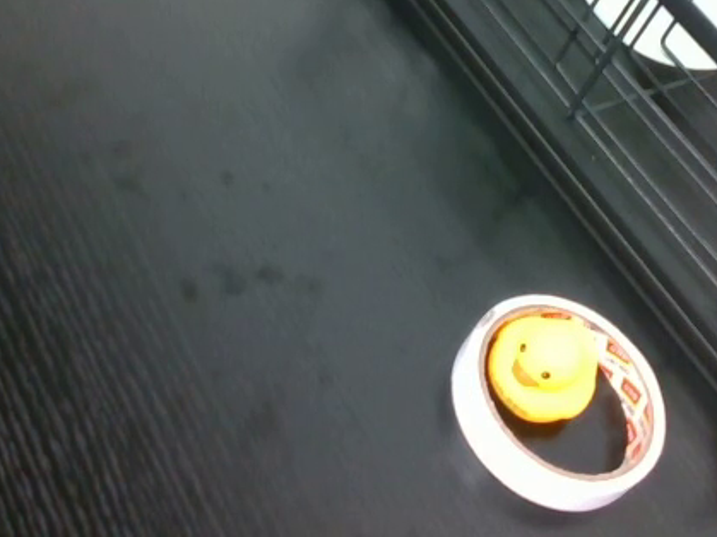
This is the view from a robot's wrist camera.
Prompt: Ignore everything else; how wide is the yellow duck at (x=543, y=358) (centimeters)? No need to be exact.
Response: 5

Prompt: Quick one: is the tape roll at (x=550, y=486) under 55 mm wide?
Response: no

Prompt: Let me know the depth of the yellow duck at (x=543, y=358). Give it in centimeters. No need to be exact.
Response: 44

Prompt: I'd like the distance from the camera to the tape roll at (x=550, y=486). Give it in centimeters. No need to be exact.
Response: 43

